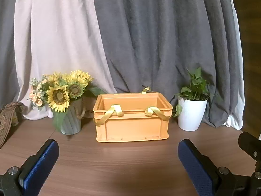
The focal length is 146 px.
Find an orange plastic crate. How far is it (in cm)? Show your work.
Pixel: (132, 125)
Endpoints: (93, 117), (172, 112)
Span in pixels = √((172 − 93)² + (117 − 112)²) = 79 px
Actual span ≈ 28.6 cm
Depth = focal length × actual span / span in pixels = 146 × 28.6 / 79 = 52.9 cm
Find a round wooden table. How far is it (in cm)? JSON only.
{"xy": [115, 177], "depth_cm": 39.0}
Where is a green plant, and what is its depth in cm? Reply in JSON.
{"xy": [192, 110], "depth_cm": 54.9}
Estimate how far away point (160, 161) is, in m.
0.439
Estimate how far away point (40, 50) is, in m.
0.598
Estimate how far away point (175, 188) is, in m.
0.327
